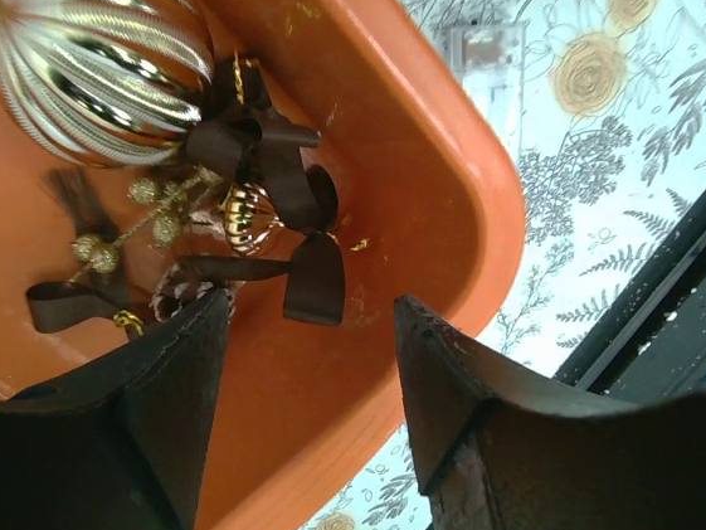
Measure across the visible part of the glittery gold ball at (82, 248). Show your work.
Physical span ~ 1.4 cm
Opposite edges: (75, 256), (97, 234)
Apparent span = sqrt((97 - 75)**2 + (256 - 234)**2) = 31 px
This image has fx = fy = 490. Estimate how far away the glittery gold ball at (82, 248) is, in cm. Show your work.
Distance = focal length * physical span / apparent span = 490 * 1.4 / 31 = 22.1 cm
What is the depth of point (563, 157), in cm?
26.5
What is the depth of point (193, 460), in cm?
10.9
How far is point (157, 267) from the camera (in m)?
0.24
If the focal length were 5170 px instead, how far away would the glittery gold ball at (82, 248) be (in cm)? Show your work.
Distance = focal length * physical span / apparent span = 5170 * 1.4 / 31 = 233.5 cm
